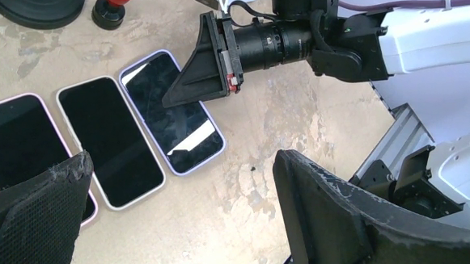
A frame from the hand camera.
gripper tip distance to the lilac phone near (10, 128)	10.7 inches
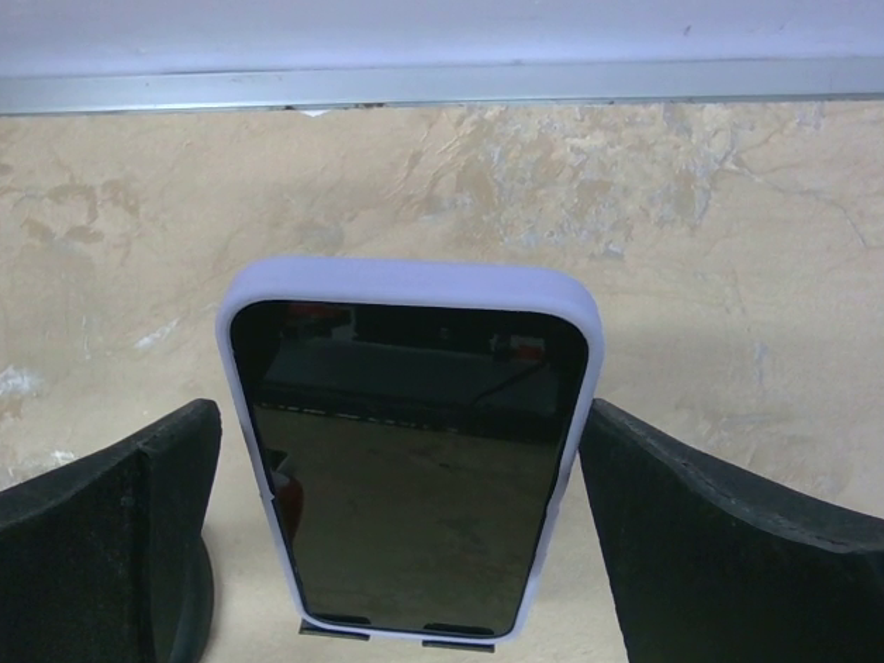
gripper tip distance to the phone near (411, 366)	1.3 inches
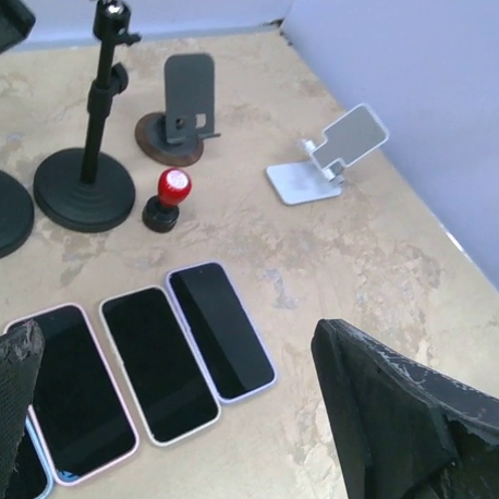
gripper tip distance to the phone near (161, 366)	12.3 inches
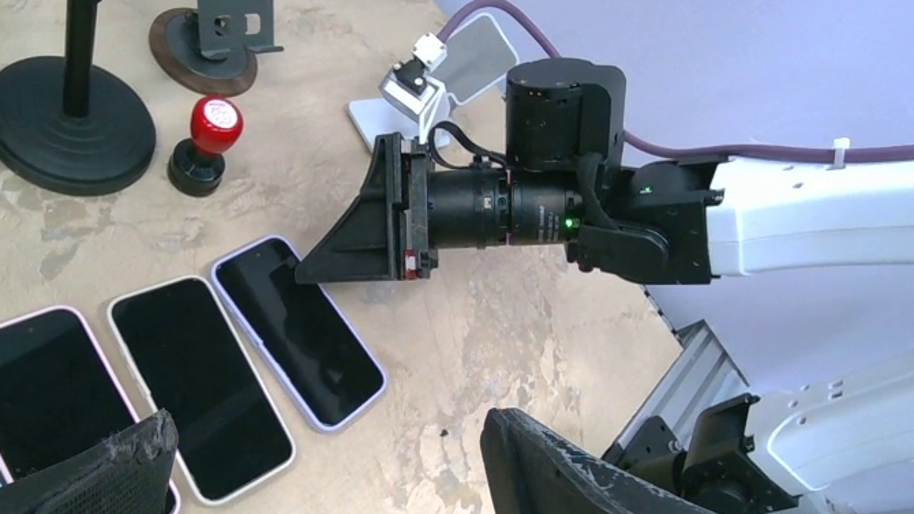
gripper tip distance to the phone near (191, 368)	10.4 inches
